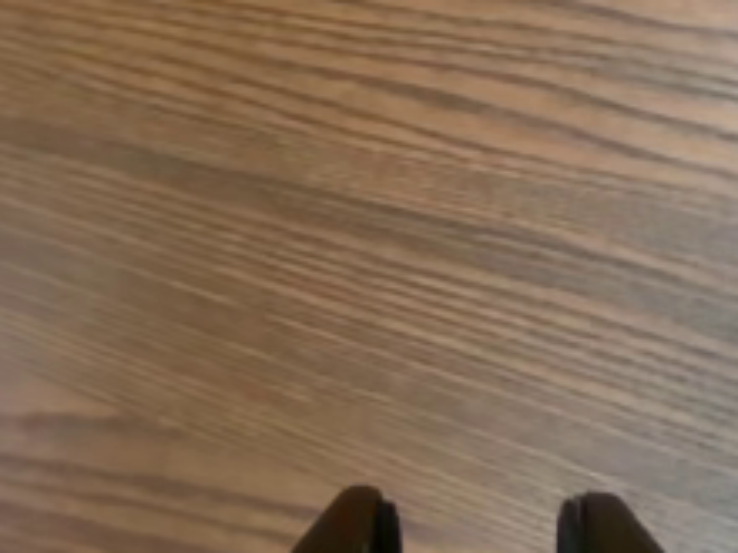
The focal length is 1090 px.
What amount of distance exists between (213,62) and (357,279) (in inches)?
3.19

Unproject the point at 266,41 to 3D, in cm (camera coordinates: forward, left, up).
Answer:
(32.1, 3.0, 7.0)

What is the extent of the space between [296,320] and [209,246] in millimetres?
38

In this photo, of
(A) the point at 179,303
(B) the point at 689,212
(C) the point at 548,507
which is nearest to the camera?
(B) the point at 689,212

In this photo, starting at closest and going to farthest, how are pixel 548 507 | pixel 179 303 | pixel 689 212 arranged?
pixel 689 212 < pixel 548 507 < pixel 179 303

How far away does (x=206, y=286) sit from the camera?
13.90 inches

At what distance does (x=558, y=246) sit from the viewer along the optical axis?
0.932 feet

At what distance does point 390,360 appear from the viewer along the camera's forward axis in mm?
321

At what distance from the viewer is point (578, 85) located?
0.271m

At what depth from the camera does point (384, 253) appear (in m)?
0.314

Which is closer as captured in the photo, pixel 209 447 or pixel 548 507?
pixel 548 507

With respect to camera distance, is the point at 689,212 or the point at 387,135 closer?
the point at 689,212

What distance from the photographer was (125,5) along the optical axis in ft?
1.143

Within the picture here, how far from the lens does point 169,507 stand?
38.2cm

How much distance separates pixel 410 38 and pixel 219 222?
90 mm

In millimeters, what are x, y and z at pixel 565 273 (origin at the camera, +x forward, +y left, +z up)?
(284, -52, 1)

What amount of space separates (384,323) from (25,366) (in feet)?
0.510

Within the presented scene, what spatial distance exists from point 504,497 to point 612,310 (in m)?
0.065

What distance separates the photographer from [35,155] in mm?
384

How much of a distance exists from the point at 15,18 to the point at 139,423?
5.67 inches

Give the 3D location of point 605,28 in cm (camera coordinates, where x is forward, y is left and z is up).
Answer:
(26.4, -5.9, 6.2)

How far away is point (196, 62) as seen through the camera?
337mm

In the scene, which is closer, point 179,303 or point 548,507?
point 548,507
